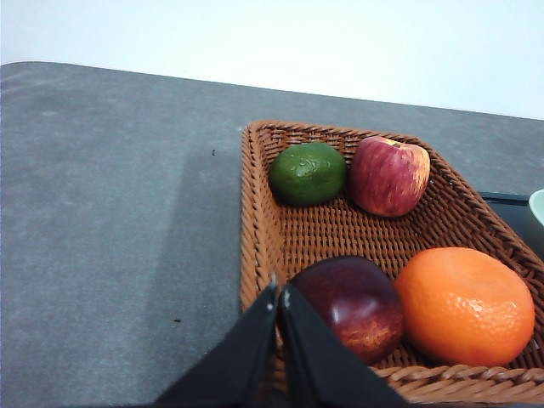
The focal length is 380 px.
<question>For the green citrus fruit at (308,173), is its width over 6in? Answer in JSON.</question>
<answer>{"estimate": false}</answer>
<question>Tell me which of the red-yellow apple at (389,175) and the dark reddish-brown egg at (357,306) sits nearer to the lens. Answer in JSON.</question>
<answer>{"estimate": "dark reddish-brown egg"}</answer>
